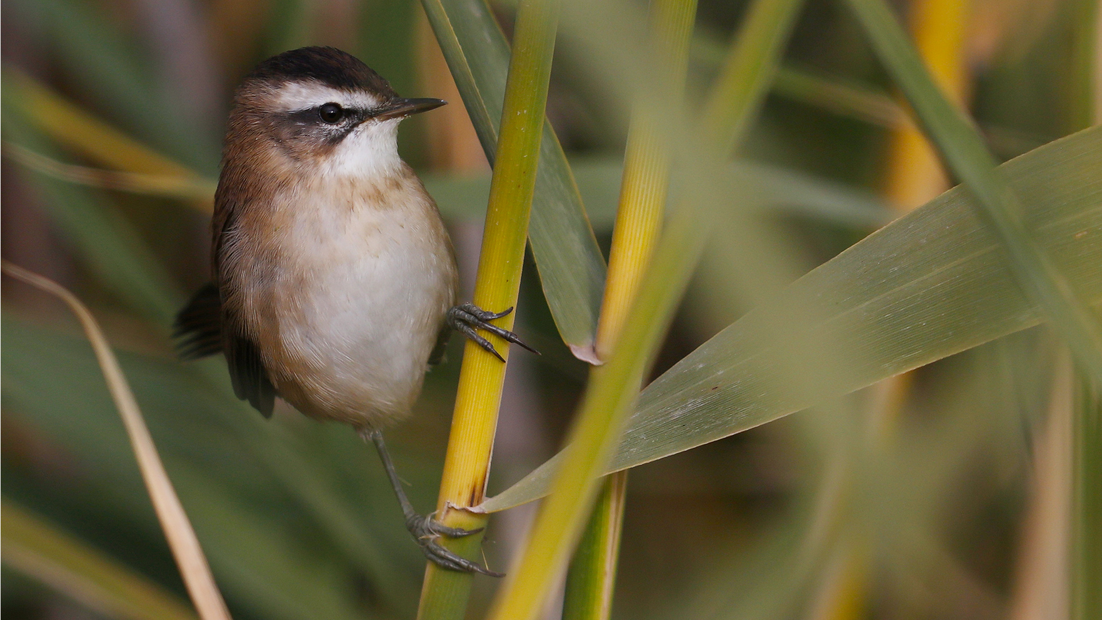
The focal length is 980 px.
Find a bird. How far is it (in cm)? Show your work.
Position in the image: (329, 258)
Endpoints: (289, 51), (430, 558)
Size in the image = √((430 - 289)² + (558 - 51)²) = 526 px
Physical size ≈ 8.8 cm
Depth = focal length · physical size / size in the image = 980 · 8.8 / 526 = 16.4 cm
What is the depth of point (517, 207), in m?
0.109
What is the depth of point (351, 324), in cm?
16.1
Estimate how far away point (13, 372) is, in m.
0.180
